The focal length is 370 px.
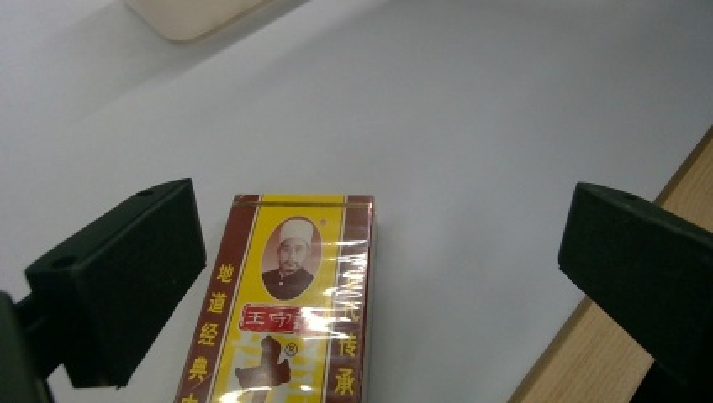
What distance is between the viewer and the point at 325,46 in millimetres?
242

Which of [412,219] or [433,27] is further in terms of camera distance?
[433,27]

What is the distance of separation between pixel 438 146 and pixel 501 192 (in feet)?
0.128

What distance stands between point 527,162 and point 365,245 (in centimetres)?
9.6

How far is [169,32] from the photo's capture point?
0.247 metres

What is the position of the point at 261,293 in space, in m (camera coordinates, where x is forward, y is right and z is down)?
(0.128, -0.033, 0.032)

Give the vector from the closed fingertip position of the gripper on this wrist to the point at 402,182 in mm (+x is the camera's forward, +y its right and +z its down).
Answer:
(65, 12, -11)

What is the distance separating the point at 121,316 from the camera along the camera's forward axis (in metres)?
0.065

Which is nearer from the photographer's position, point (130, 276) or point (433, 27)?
point (130, 276)

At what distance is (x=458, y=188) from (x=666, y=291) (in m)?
0.112

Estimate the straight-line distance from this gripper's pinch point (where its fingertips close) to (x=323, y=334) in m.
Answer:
0.047

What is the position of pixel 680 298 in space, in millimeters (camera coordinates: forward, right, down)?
(60, 54, 16)

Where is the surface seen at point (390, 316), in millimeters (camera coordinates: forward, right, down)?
(143, 13, 45)

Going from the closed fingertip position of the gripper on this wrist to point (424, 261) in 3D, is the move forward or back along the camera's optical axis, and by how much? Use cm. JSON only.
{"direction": "forward", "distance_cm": 4.2}

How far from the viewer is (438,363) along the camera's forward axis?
13.2cm

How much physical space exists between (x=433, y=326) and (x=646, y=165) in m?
0.127

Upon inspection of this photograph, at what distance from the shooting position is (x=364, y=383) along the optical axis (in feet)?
0.375

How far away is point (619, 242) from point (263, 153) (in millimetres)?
165

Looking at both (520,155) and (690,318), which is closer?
(690,318)

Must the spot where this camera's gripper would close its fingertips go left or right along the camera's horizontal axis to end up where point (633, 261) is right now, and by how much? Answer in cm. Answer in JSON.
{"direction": "right", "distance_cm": 4.2}

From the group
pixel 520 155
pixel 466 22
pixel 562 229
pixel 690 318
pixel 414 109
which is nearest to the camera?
pixel 690 318

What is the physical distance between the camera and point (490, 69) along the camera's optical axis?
213mm

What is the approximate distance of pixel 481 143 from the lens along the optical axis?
0.605 feet

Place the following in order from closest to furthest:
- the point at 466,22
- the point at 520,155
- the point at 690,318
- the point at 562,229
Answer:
the point at 690,318 → the point at 562,229 → the point at 520,155 → the point at 466,22

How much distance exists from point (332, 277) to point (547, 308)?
83 mm

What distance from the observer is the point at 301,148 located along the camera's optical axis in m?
0.195

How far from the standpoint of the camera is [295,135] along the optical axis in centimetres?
20.1
